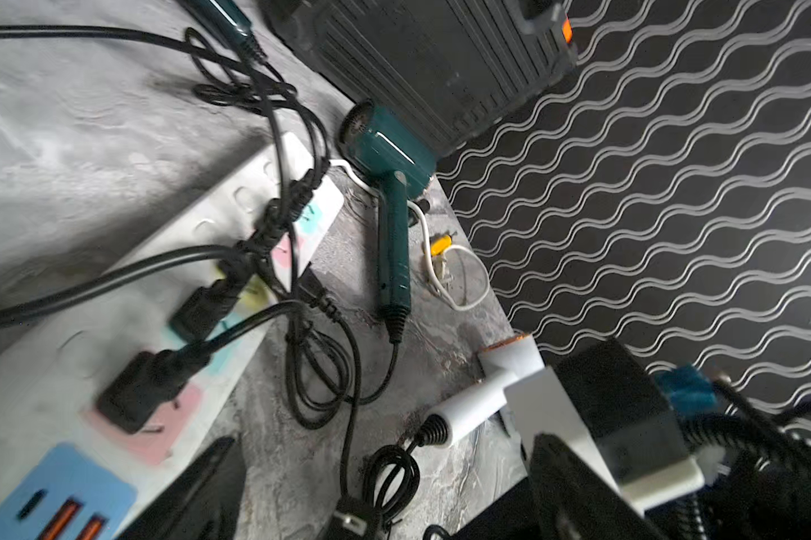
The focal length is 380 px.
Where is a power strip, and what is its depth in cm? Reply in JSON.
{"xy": [10, 465], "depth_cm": 11.9}
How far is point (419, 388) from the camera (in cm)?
37.5
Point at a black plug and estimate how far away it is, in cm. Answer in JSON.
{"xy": [156, 376], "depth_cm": 14.4}
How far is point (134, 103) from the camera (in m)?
0.247
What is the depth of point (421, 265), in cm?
49.5
